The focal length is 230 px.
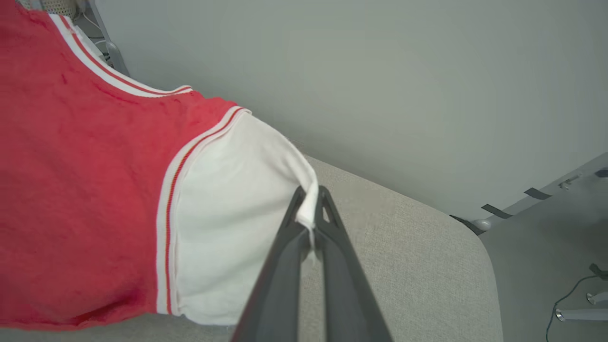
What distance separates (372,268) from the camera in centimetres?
30.0

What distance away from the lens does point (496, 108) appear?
36.2cm

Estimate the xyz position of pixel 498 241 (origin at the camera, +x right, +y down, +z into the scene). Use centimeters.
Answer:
(77.1, 28.1, 89.3)

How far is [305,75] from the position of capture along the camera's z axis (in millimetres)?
458

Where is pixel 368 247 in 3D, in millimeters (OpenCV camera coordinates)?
(89, 105, 316)

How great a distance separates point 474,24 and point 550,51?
0.337 ft

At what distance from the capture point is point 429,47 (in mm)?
341

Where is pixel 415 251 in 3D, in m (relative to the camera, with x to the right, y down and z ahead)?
(0.162, 0.117, 0.334)

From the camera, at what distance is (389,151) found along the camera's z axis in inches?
19.82

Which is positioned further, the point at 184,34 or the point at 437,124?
the point at 184,34

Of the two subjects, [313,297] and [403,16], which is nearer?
[313,297]

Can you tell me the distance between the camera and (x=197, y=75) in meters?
0.581

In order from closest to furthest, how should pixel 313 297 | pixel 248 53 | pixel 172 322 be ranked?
pixel 172 322, pixel 313 297, pixel 248 53

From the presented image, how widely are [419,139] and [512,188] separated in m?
0.211

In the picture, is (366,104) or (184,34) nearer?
(366,104)

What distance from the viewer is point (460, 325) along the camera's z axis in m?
0.288

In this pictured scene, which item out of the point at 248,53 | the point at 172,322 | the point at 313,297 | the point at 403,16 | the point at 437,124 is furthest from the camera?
the point at 248,53

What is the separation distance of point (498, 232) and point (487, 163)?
691 mm

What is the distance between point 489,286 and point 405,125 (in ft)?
0.966

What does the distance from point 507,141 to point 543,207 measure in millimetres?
1011

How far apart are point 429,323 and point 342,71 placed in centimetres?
40.2

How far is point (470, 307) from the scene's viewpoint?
307 millimetres

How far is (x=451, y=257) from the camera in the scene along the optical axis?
0.344m
